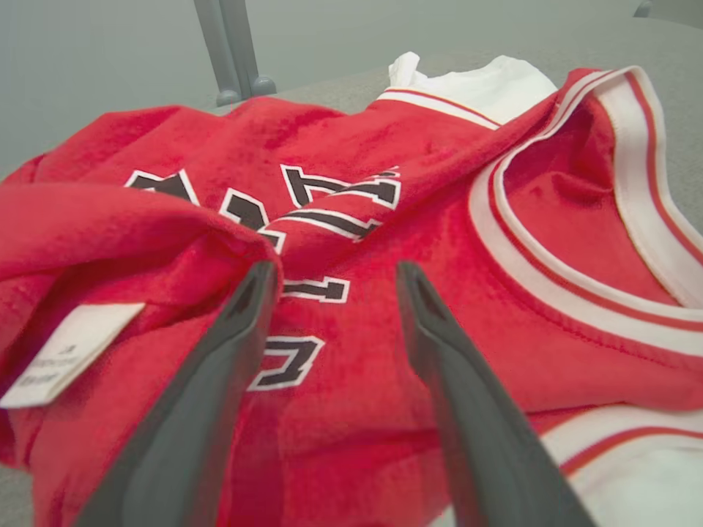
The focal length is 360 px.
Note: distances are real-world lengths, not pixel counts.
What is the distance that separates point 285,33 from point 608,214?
538 mm

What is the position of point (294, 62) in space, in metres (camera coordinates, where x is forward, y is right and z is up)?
(0.572, -0.094, 0.332)

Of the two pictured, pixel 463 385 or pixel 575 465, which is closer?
pixel 463 385

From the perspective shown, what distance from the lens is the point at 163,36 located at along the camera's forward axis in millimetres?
454

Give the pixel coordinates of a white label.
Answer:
[68, 350]

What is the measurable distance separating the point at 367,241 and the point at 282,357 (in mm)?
60

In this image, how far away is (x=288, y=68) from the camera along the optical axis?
0.575 metres

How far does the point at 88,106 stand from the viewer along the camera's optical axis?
0.465 metres

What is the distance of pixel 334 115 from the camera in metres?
0.212

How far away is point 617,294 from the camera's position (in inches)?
5.18

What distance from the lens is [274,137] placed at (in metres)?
0.183

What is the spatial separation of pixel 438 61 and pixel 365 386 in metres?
0.336

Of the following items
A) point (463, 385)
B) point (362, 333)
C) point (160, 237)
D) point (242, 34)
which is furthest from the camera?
point (242, 34)

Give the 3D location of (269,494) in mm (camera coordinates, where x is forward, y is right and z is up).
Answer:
(100, -23, -65)

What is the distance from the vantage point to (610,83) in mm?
169

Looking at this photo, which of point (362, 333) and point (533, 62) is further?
point (533, 62)

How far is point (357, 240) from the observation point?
14.8 centimetres

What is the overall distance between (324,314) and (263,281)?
4.8 cm
